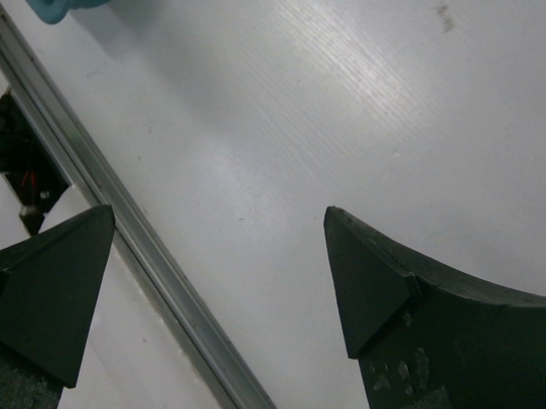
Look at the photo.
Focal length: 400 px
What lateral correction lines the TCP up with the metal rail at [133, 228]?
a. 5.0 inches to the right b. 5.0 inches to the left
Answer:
b
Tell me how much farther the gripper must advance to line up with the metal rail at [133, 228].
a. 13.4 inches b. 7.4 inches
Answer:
b
